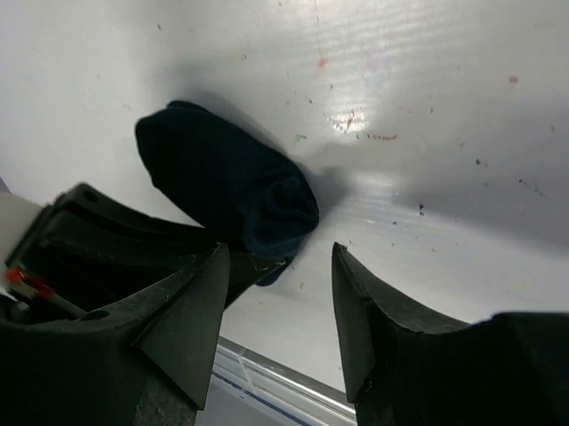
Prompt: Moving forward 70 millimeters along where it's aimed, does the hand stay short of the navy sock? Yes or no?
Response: No.

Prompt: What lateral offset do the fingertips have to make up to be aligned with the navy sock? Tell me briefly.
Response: For the navy sock: 26 millimeters left.

